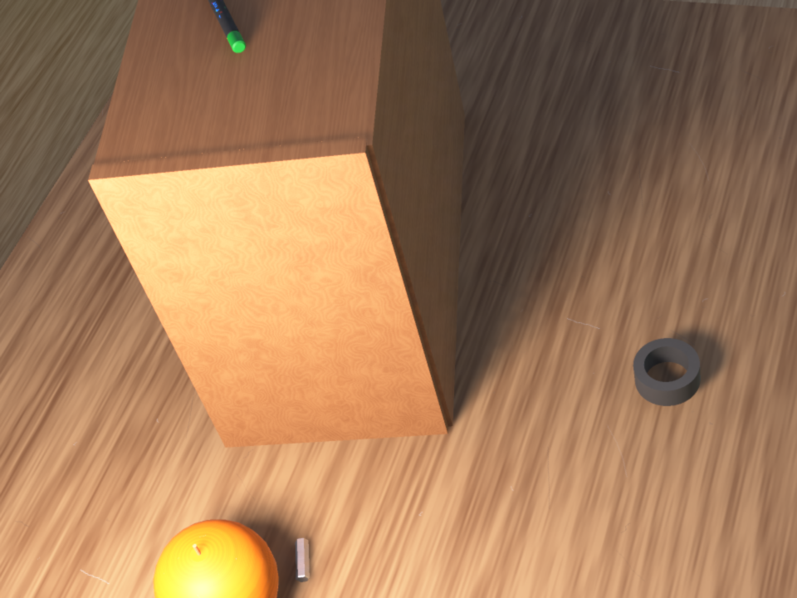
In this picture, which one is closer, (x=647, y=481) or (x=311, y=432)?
(x=647, y=481)

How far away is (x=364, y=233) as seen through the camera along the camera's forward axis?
2.861ft

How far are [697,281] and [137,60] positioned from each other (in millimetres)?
457

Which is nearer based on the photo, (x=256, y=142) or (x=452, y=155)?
(x=256, y=142)

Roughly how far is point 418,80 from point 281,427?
0.898ft

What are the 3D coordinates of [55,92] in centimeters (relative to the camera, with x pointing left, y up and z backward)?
(59.6, 35.8, -244.0)

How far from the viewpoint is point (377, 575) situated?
97.4 centimetres

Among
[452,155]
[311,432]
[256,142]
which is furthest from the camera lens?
[452,155]

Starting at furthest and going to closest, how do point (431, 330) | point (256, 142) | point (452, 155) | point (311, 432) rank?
point (452, 155) → point (311, 432) → point (431, 330) → point (256, 142)

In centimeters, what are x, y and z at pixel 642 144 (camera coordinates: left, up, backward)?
(-20.7, 13.1, -118.8)

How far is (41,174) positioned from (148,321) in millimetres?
1224

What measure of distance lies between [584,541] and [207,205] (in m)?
0.345

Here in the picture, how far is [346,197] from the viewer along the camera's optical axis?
84.7 centimetres

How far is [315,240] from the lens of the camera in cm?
87.9

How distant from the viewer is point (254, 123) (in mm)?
853

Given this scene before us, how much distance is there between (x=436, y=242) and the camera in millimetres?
1032

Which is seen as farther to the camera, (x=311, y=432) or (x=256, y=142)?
(x=311, y=432)

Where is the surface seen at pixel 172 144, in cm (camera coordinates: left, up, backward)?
(13.8, 9.4, -85.6)

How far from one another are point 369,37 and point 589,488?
34.9 cm

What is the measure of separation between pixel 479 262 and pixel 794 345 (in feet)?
0.843

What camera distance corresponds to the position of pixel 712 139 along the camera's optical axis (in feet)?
3.858

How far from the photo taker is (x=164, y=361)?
113.6 cm

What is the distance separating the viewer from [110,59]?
2469mm
